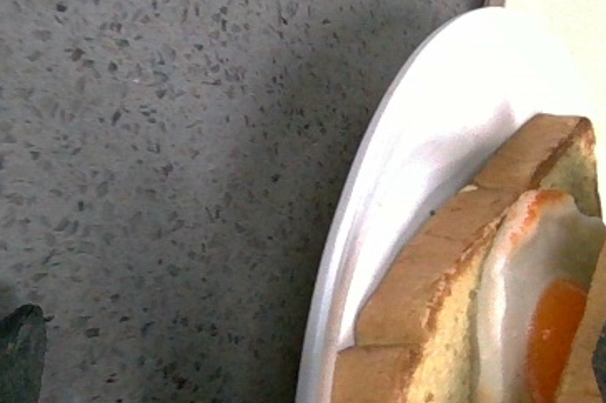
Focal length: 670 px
Still short of the fried egg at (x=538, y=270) after the jaws advance 10 centimetres straight ahead?

No

How much does the wrist need to advance for the fingertips to be even with the plate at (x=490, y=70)? Report lengths in cm. Digits only.

10.2

The plate sideways from the fingers: how far? Report lengths in cm.

right by 5.7

Does the fried egg lie on the left-hand or right-hand side of the gripper?

right

